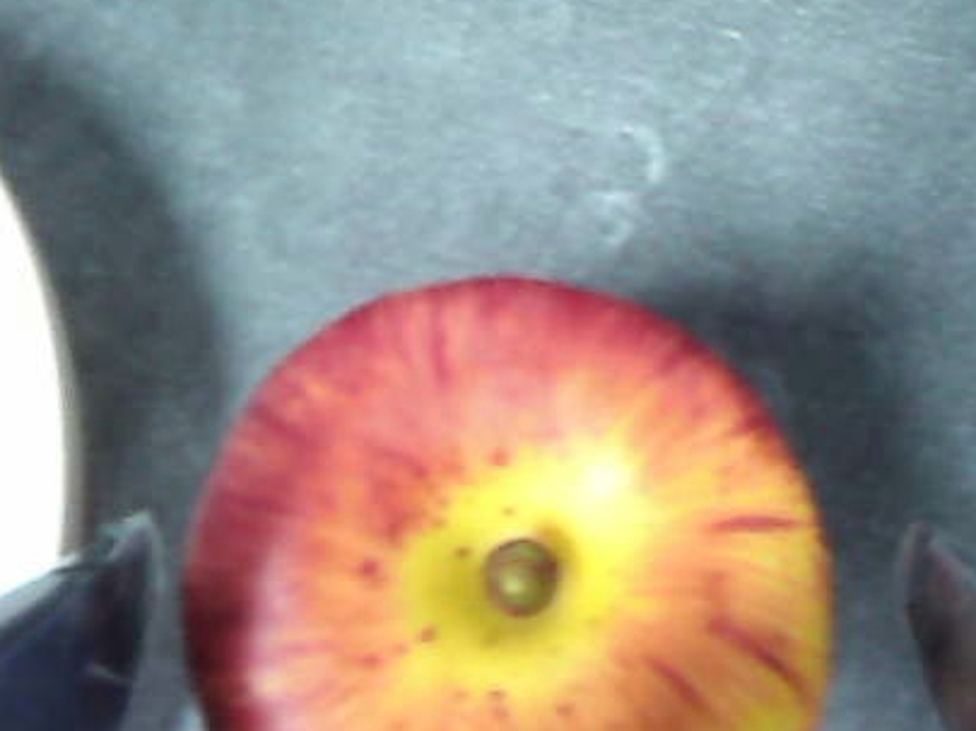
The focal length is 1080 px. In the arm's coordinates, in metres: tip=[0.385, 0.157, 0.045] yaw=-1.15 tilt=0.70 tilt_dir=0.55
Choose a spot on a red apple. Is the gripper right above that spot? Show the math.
Red apple: at (507, 594)
Spot straight below the gripper: (536, 556)
Gap right in the image ≈ 0.000 m
Gap up in the image ≈ -0.008 m
Image right, in the arm's axes = (cos(yaw), sin(yaw)) = (cos(-1.15), sin(-1.15)) = (0.408, -0.913)
Image up, in the arm's axes = (-sin(yaw), cos(yaw)) = (0.913, 0.408)
Move = gap right · image right + gap up · image up = 0.000 · (0.408, -0.913) + (-0.008) · (0.913, 0.408) = (-0.007, -0.003) m
New position = tip + move = (0.385, 0.157) + (-0.007, -0.003) = (0.378, 0.154) m
Length of the move = √((-0.007)² + (-0.003)²) = 0.008 m
Lined up (within 0.02 m)? 0.008 < 0.02, so yes
